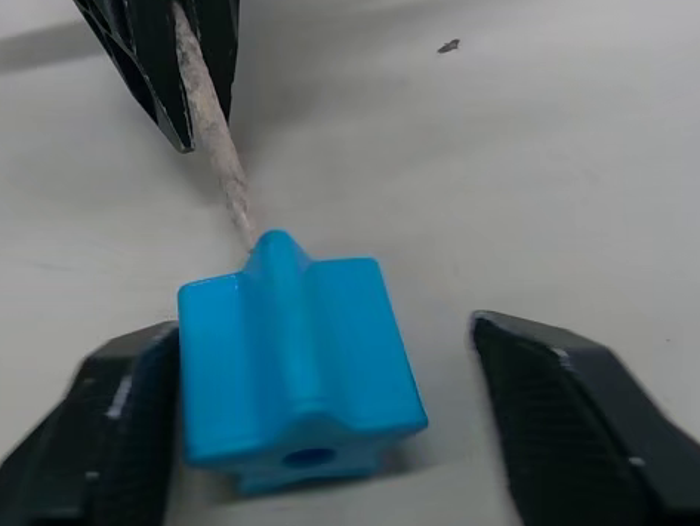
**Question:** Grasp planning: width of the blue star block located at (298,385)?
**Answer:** Approximately 0.032 m

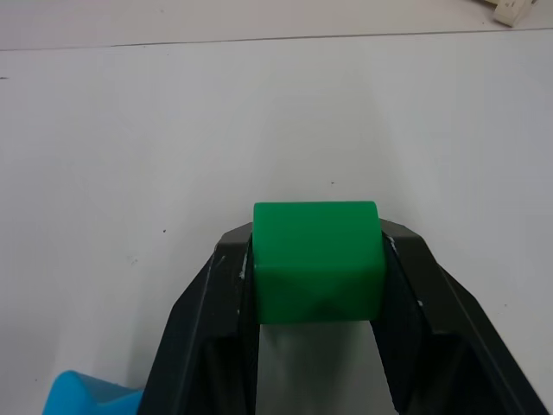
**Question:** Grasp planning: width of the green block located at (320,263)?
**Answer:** Approximately 0.028 m

